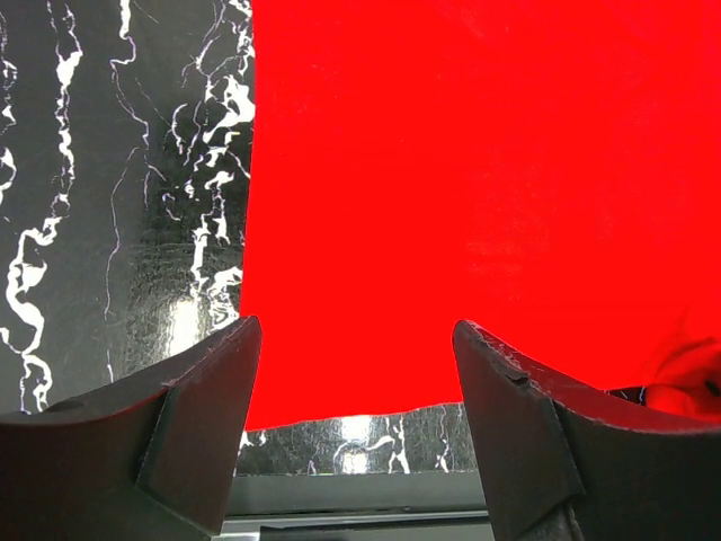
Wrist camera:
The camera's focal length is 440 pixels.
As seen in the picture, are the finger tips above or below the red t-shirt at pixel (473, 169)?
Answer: Below.
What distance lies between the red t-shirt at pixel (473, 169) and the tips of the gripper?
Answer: 0.279 m.
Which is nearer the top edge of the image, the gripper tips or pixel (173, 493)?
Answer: The gripper tips.
